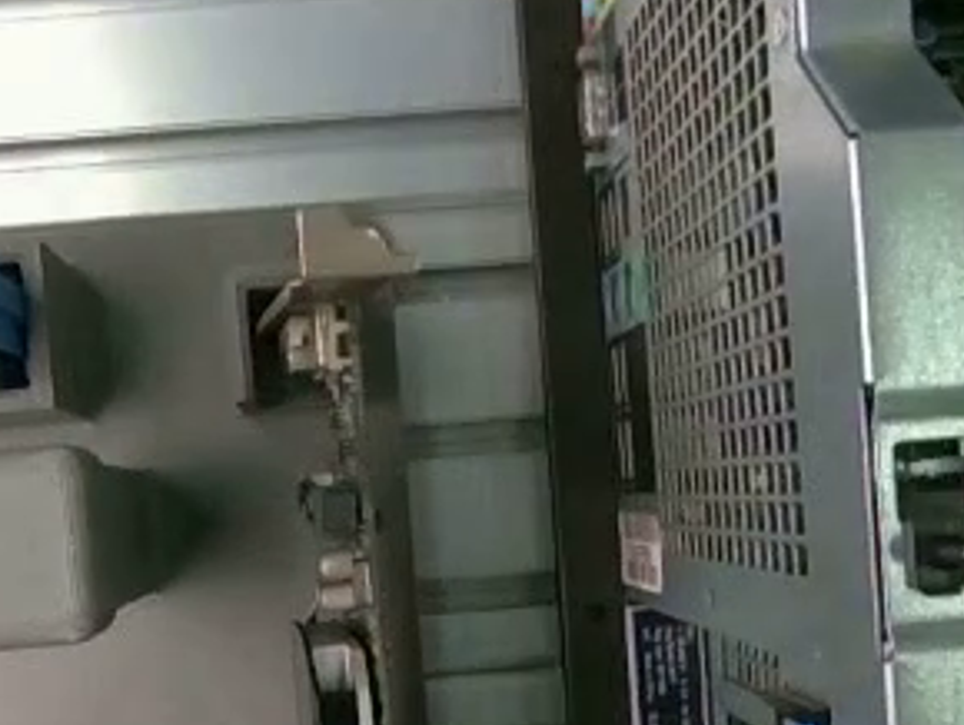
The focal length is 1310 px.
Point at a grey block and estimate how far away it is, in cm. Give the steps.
Location: (31, 543)
Edges: (30, 451), (46, 644)
Span in the image = √((46 - 30)² + (644 - 451)²) = 194 px
Actual span ≈ 2.8 cm
Distance from the camera = focal length · actual span / span in the image = 1310 · 2.8 / 194 = 18.9 cm
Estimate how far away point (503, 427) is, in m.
0.332
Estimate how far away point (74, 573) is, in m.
0.190
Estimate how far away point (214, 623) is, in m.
0.327
